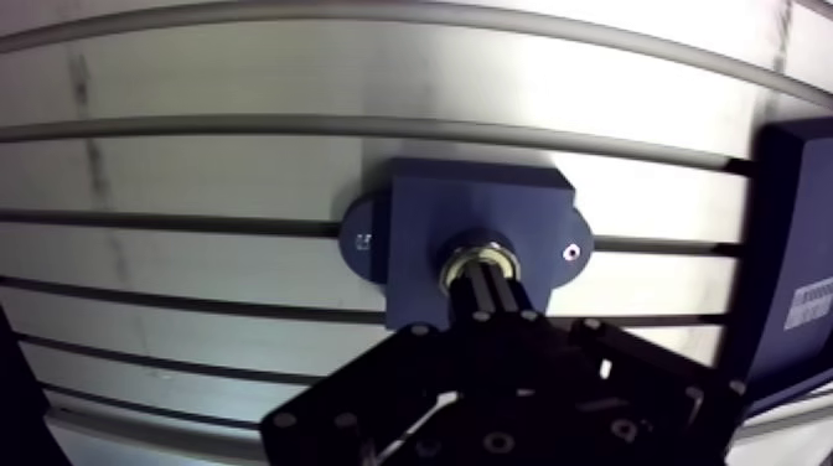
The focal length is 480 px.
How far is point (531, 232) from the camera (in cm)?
19.2
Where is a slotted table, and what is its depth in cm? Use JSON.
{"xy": [187, 162], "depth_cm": 20.2}
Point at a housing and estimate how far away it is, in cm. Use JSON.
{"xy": [422, 223], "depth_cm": 19.0}
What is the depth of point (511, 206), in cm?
18.7
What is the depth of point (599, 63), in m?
0.181
